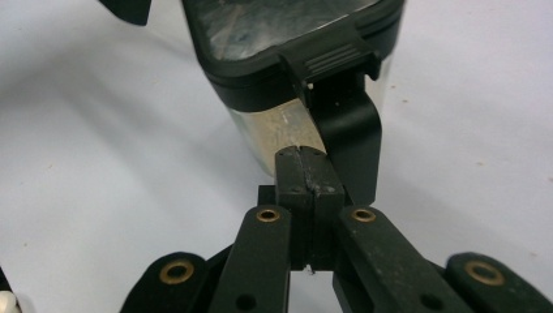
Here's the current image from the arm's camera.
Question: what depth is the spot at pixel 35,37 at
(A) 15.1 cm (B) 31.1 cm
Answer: (B) 31.1 cm

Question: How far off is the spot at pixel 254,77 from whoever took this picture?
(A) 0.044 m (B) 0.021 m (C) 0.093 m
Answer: (C) 0.093 m

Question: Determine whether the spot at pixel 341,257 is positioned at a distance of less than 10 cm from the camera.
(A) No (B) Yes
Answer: (B) Yes

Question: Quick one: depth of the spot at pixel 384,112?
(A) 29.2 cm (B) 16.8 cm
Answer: (B) 16.8 cm

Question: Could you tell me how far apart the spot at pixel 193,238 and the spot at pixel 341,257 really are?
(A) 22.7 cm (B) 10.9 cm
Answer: (B) 10.9 cm

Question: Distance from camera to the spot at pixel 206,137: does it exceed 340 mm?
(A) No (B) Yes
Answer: (A) No

